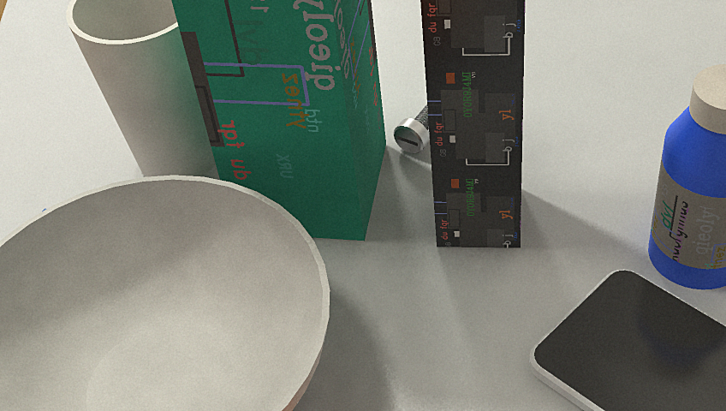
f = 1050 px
Could you work out the distance between the point at [250, 184] and the cup at [145, 81] (centimetres)?
Estimated: 7.2 cm.

Estimate the real-world distance between the point at [165, 55] and the bolt at [413, 133]. (Unit: centimetres)
Close to 13.8 cm.

I want to know how far the bolt at [413, 133] is from the camera. (Unit: centimetres)
I'd say 56.1 cm.

Is the cup at [145, 81] nearer the camera than the point at [710, 14], or is it the reverse?
Should be the cup at [145, 81].

